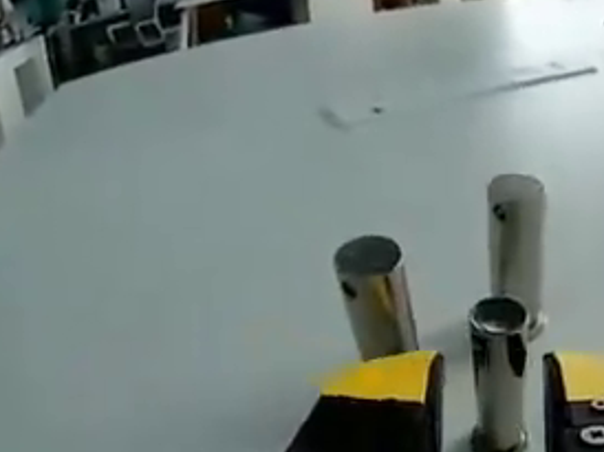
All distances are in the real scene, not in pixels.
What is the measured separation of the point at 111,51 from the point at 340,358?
5.122 meters

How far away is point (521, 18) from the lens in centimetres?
70.1

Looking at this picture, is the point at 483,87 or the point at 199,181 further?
the point at 483,87

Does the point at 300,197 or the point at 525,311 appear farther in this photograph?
the point at 300,197

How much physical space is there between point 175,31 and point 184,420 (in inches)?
188.59

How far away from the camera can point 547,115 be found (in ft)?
1.094

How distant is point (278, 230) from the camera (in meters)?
0.271

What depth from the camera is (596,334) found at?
0.506 ft

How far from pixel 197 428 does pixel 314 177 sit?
0.634ft

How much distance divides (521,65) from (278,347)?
0.436 meters

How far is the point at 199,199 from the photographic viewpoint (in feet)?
1.060

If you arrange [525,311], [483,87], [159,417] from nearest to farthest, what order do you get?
[525,311]
[159,417]
[483,87]

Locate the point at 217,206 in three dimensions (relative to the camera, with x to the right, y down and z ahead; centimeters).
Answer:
(-5.7, -1.1, 31.1)

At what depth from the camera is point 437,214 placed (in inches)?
9.87

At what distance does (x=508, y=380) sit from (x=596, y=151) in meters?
0.238

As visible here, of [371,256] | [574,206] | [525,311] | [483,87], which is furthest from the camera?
[483,87]

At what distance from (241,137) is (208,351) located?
24.1cm

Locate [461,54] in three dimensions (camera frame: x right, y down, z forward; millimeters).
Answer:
(193, -215, 531)

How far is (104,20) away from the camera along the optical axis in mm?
4502

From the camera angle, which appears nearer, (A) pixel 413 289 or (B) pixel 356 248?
(B) pixel 356 248

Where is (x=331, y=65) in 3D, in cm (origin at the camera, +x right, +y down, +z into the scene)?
(3.2, -20.1, 57.2)

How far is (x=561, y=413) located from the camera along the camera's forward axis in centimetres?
7.3

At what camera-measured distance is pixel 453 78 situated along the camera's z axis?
0.453 meters
